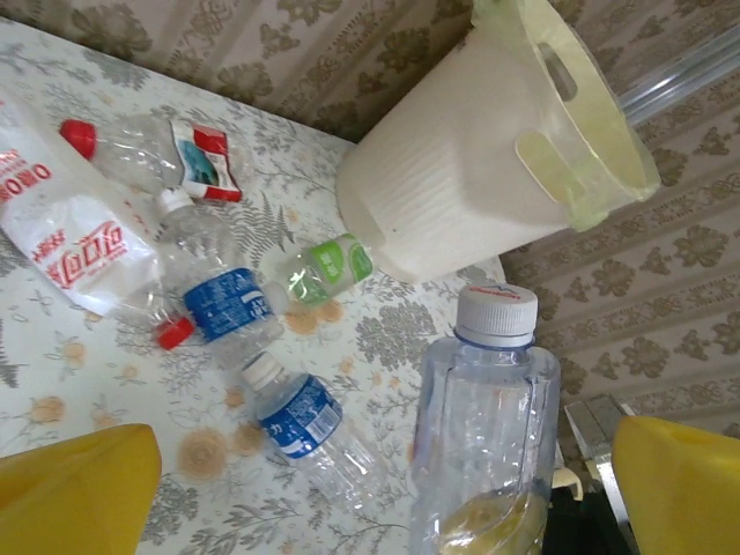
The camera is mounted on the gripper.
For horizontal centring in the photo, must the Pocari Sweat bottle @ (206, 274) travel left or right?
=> right
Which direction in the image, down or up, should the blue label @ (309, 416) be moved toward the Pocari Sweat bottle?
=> up
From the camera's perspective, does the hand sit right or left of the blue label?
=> right
